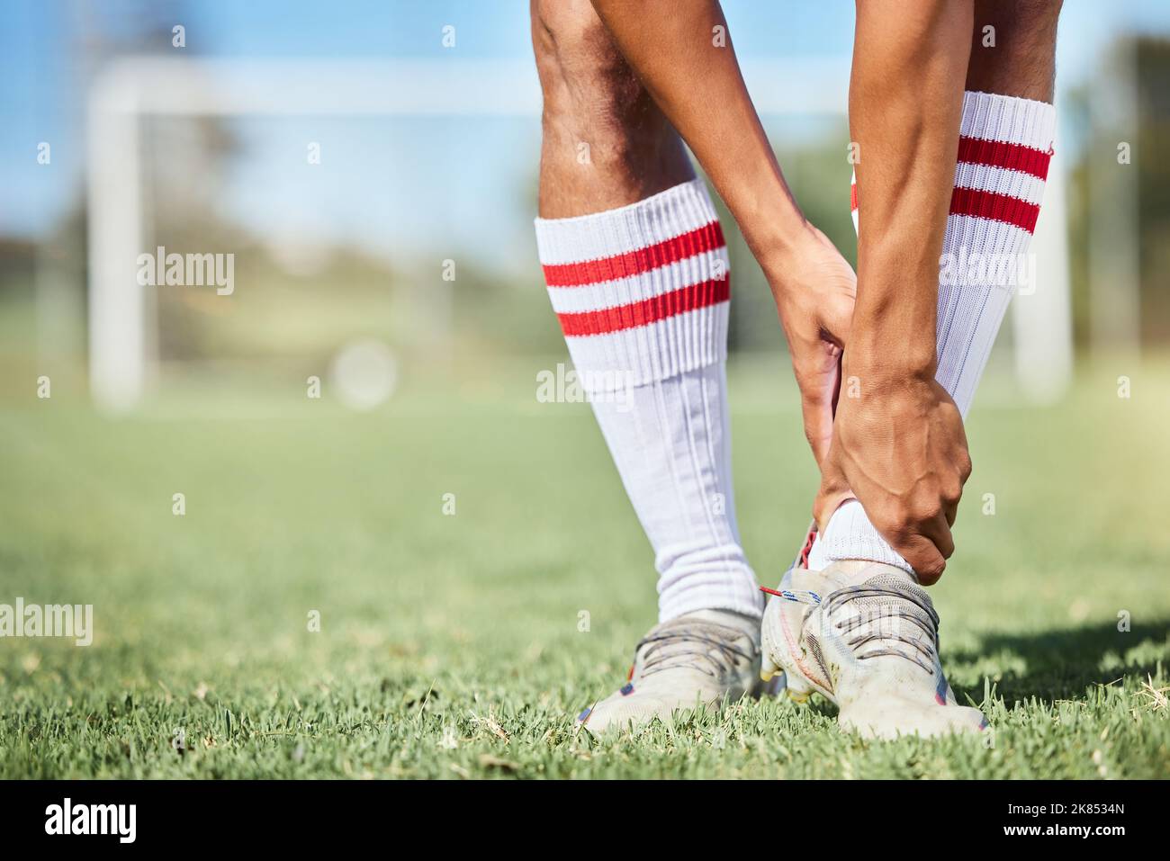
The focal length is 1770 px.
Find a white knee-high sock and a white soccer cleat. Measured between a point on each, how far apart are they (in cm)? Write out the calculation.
White knee-high sock: pixel (970, 268), depth ≈ 116.3 cm
White soccer cleat: pixel (864, 650), depth ≈ 111.3 cm
Gap across the image ≈ 25.7 cm
Depth gap = 116.3 - 111.3 = 5.0 cm
Distance = √(gap across the image² + depth gap²) = √(25.7² + 5.0²) = 26.2 cm
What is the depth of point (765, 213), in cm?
114.1
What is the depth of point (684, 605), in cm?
127.3
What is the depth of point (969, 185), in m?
1.17
